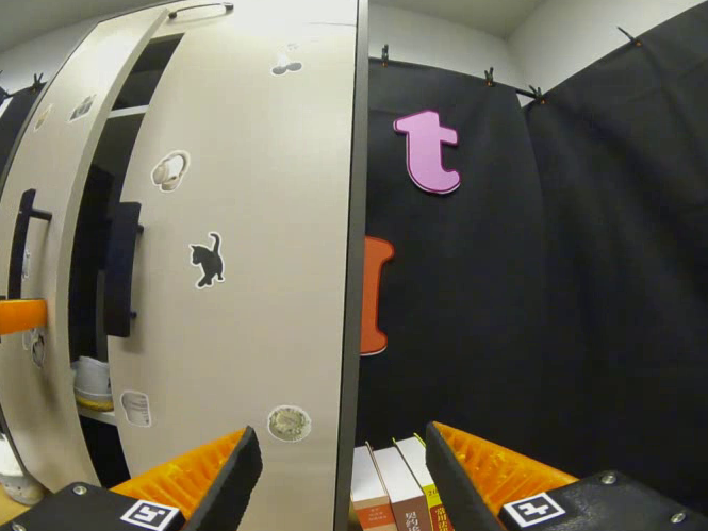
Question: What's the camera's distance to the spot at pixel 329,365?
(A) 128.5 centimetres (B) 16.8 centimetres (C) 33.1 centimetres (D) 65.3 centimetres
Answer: (C)

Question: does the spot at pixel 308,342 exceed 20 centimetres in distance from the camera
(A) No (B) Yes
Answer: (B)

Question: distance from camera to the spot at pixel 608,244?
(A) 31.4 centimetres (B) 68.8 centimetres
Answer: (B)

